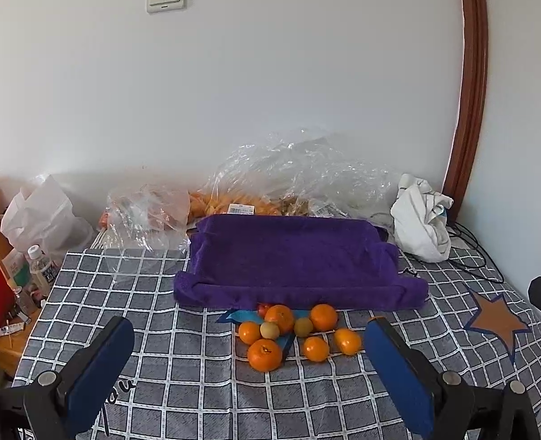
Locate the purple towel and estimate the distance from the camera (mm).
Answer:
(290, 260), 496 mm

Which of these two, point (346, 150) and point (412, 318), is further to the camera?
point (346, 150)

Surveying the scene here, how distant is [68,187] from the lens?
620mm

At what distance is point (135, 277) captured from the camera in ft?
1.42

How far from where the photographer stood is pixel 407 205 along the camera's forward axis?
565 mm

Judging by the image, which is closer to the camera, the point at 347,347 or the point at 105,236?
the point at 347,347

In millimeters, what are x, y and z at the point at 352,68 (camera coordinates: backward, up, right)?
(-572, 364, 200)

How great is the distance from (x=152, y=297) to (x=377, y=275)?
39.2cm

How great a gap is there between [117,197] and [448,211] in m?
0.92

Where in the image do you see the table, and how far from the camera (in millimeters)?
(208, 413), 247 millimeters

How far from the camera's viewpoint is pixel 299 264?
1.605 feet

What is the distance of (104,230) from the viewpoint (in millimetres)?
544

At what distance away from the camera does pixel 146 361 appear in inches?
11.81

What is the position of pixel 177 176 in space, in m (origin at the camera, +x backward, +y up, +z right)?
(-0.655, 0.111, -0.230)

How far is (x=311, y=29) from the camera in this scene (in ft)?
1.70

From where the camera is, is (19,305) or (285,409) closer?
(285,409)

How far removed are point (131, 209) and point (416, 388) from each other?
0.55 m

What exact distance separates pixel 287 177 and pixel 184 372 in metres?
0.48

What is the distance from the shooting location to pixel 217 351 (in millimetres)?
328
